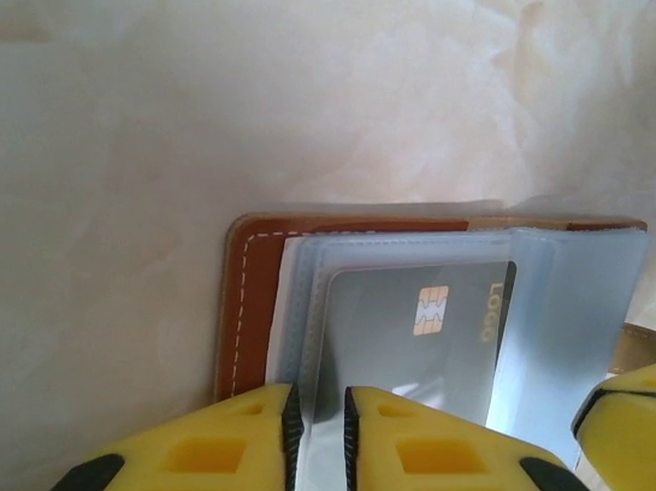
In terms of distance to the camera, between the spot at (544, 226) and the grey chip card at (421, 327) the larger belongs to the spot at (544, 226).
The camera is separated from the spot at (34, 183) by 0.062 m.
From the viewpoint of this photo, the spot at (55, 122) is 0.061 m away.
